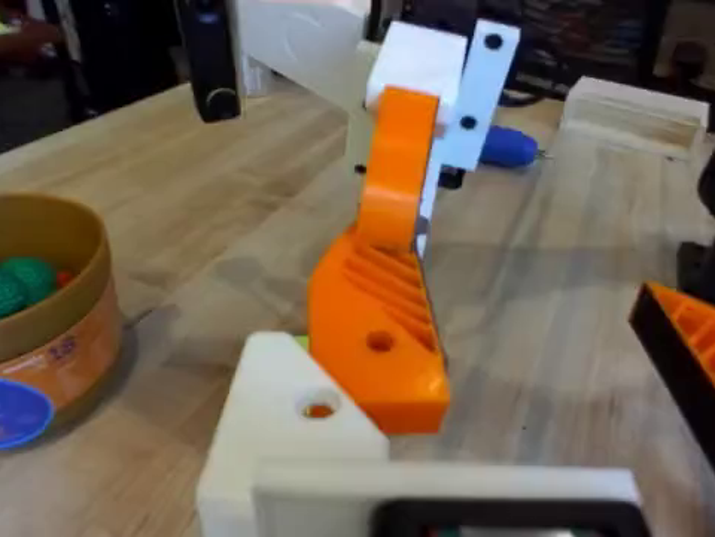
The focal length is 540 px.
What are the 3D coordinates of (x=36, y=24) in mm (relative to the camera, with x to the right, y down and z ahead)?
(-806, -613, 1416)

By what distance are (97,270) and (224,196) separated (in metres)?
0.277

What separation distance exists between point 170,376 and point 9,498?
107mm

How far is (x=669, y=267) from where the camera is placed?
0.501 metres

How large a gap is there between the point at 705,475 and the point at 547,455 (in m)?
0.096

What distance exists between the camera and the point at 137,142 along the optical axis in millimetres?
664

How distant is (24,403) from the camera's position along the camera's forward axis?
0.979 ft

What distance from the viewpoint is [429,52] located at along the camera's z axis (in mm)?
180

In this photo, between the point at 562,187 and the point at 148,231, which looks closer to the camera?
the point at 148,231

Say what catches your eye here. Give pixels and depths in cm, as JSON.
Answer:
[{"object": "holder", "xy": [635, 120], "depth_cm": 74.2}]

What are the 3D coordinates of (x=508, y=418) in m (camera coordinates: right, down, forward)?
(0.099, 0.098, 0.349)

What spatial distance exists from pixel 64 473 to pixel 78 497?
1.9cm

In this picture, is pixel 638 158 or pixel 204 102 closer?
pixel 204 102

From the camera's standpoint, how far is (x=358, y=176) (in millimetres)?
623

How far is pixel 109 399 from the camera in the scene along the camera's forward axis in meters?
0.353

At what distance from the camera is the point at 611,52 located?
1.597m

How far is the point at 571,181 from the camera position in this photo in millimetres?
640

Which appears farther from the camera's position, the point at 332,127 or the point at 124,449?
the point at 332,127
